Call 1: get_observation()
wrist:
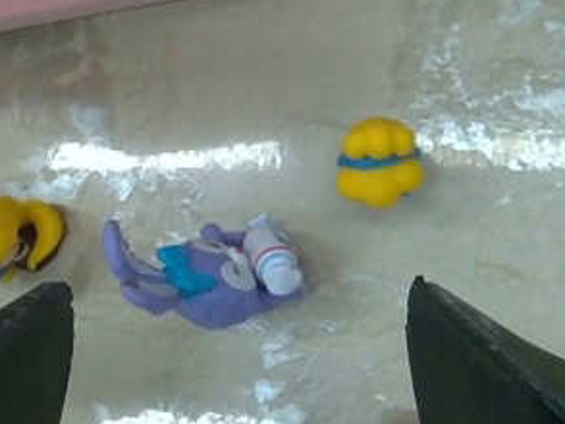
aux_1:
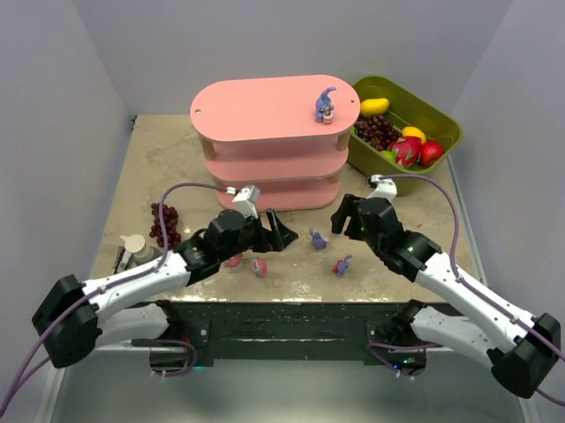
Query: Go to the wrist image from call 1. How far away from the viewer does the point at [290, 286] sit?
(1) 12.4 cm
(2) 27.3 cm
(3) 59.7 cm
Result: 2
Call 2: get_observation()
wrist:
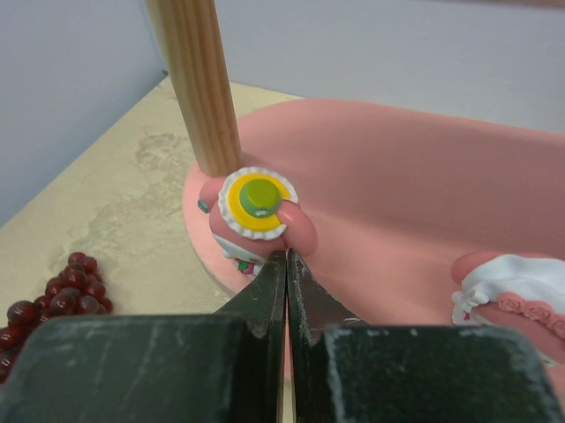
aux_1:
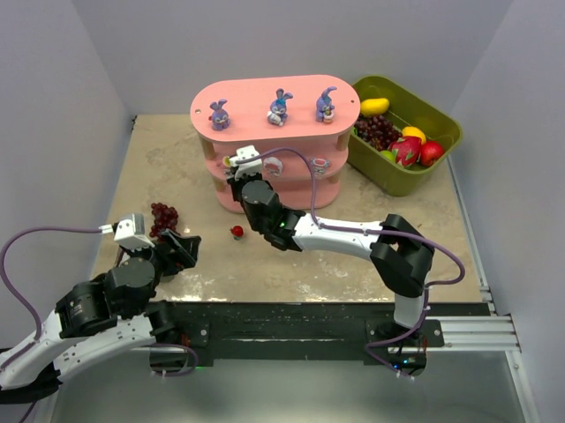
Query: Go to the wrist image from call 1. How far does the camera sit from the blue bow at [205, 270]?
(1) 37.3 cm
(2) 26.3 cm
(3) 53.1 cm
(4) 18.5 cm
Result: 2
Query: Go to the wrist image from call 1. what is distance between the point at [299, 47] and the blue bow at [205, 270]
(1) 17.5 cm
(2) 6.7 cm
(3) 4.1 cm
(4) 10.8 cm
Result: 4
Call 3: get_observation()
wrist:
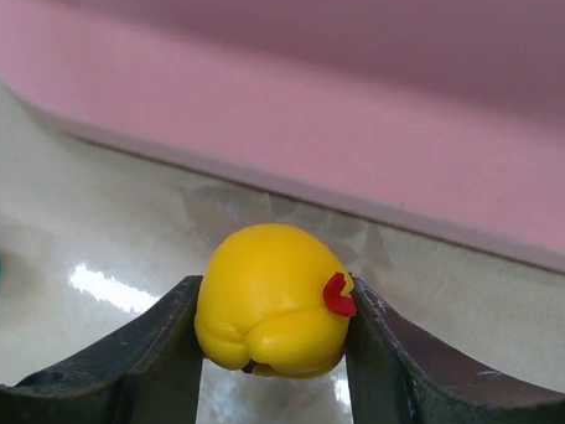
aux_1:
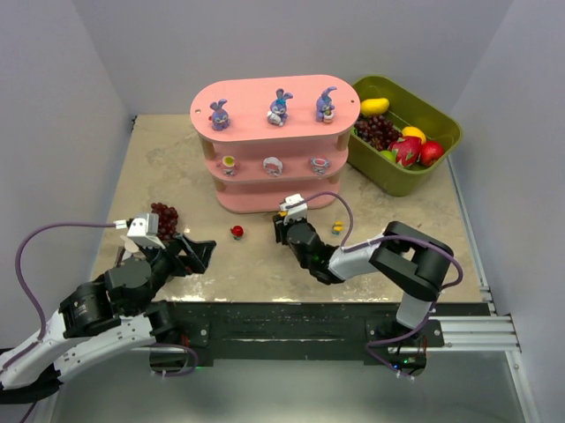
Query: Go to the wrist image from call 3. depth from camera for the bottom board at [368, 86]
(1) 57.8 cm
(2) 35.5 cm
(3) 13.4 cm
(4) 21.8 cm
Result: 4
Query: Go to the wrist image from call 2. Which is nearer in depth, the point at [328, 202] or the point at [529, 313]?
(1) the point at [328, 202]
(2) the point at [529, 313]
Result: 2
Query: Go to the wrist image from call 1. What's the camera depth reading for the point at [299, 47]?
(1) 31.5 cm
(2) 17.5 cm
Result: 1
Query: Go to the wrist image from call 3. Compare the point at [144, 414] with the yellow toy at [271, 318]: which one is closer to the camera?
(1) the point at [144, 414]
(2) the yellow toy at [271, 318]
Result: 1
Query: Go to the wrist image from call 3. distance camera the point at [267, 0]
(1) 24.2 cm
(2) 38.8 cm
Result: 1
